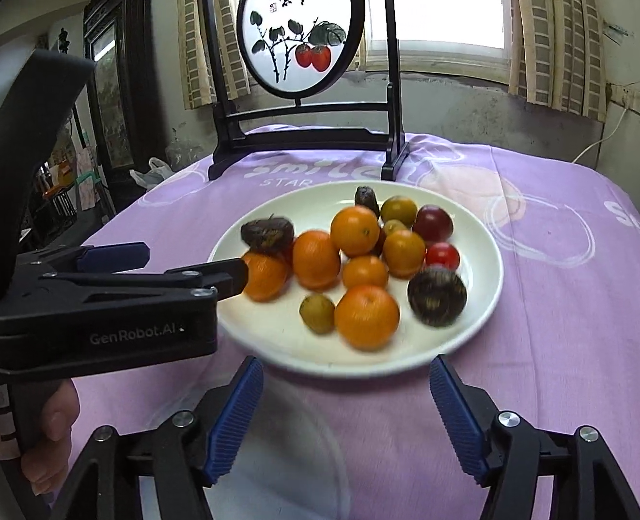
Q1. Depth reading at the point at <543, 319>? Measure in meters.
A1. 0.190

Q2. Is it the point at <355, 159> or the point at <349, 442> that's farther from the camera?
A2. point at <355, 159>

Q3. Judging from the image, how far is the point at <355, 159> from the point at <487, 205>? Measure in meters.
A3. 0.241

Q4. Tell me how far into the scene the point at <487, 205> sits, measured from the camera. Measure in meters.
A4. 0.327

